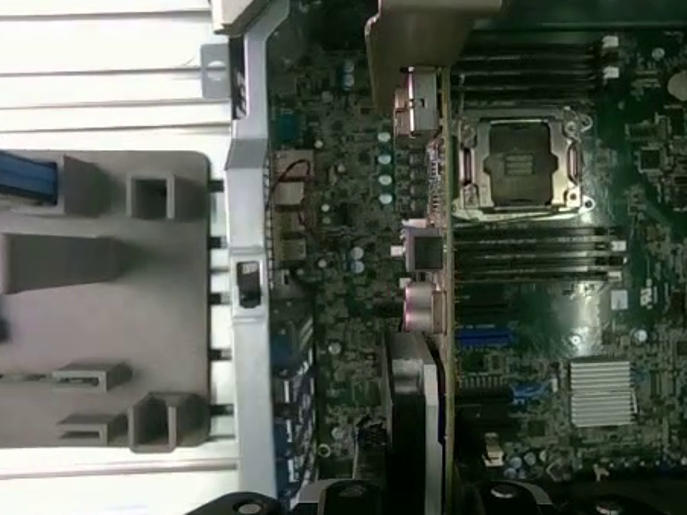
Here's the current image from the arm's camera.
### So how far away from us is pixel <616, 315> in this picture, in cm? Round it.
Around 40 cm.

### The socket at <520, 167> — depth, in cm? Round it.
Around 40 cm.

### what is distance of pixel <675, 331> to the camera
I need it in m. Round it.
Around 0.40 m.

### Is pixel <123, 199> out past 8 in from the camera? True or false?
True.

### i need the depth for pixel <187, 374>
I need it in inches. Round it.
Around 17 in.

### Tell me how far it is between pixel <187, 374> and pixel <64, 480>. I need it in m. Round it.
Around 0.12 m.

